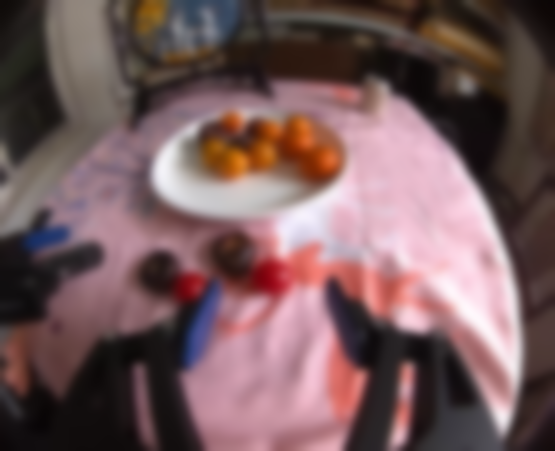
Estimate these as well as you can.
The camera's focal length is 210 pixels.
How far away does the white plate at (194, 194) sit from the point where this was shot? 241mm
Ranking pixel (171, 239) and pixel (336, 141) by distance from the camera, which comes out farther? Pixel (336, 141)
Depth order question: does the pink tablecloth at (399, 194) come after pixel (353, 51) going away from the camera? No
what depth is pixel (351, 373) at 126mm
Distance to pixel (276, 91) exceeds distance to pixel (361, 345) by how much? 444mm
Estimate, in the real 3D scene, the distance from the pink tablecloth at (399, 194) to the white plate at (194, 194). 255mm
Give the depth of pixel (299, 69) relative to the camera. 931mm
